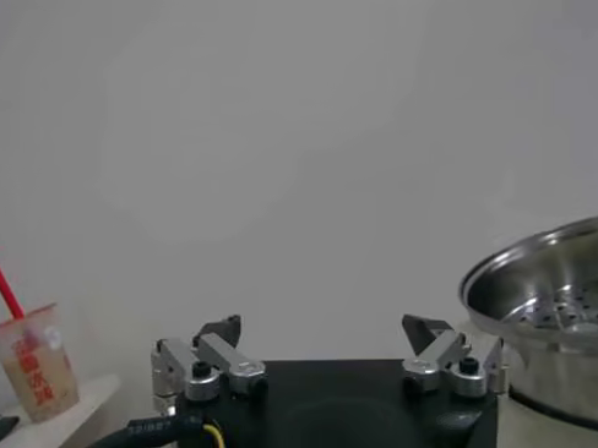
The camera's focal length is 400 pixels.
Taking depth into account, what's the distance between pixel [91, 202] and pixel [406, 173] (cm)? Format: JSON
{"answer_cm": 50.3}
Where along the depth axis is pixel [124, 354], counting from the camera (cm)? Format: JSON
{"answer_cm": 66.4}
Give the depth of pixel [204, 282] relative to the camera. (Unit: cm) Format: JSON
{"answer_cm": 65.2}
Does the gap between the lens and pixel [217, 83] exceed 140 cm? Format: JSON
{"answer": false}
